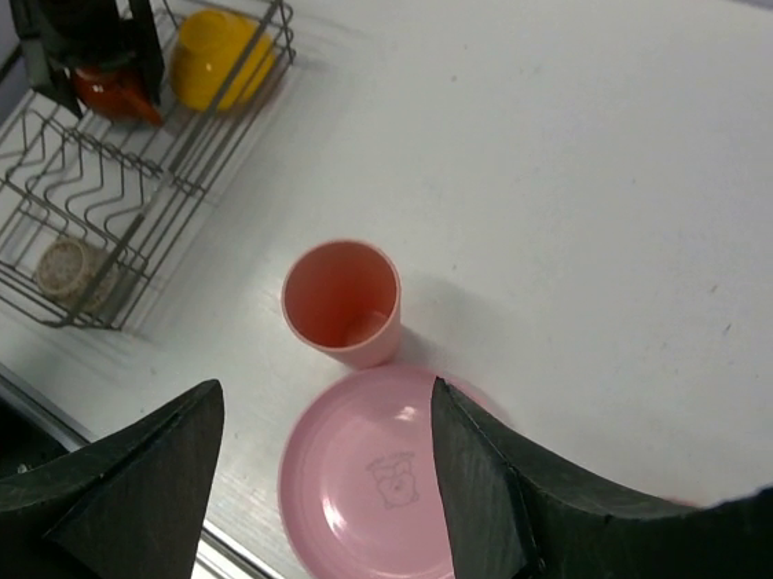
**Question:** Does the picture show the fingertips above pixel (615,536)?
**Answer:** yes

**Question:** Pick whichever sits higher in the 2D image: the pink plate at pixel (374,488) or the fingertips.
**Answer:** the fingertips

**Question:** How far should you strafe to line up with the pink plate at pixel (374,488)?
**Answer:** 32 millimeters to the right

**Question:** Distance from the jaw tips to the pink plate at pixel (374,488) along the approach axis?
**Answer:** 111 millimeters

